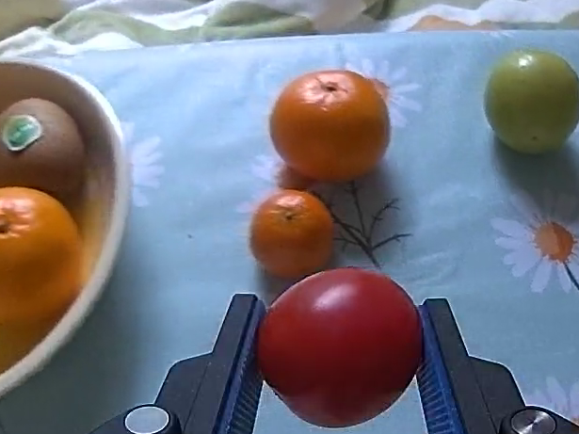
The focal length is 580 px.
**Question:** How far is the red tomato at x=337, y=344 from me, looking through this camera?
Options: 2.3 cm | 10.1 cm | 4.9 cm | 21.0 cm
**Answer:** 10.1 cm

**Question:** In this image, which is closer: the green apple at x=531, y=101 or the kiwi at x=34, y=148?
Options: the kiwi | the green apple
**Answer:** the kiwi

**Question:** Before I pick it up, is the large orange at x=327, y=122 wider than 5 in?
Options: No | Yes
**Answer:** No

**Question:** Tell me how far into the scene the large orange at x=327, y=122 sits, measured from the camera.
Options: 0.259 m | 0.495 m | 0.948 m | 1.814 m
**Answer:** 0.259 m

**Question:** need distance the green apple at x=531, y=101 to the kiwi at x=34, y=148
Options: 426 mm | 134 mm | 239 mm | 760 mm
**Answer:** 239 mm

